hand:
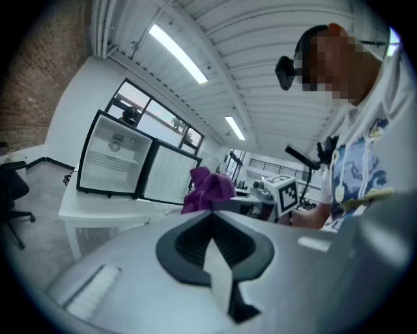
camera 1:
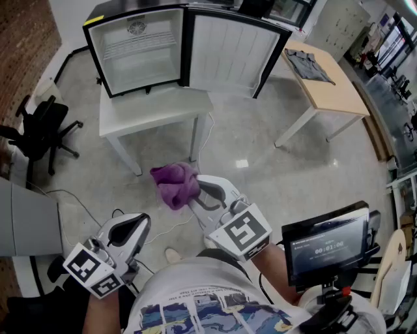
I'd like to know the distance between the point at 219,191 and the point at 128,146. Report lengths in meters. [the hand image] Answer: Around 0.80 m.
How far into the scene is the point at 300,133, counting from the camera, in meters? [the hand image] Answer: Around 2.02 m.
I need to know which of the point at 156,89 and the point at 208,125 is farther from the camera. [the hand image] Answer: The point at 208,125.
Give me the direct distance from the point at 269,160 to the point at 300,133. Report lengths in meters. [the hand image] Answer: Around 1.95 m.
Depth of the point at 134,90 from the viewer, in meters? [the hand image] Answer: Around 1.87 m.
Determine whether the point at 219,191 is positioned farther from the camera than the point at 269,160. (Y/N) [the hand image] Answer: N.
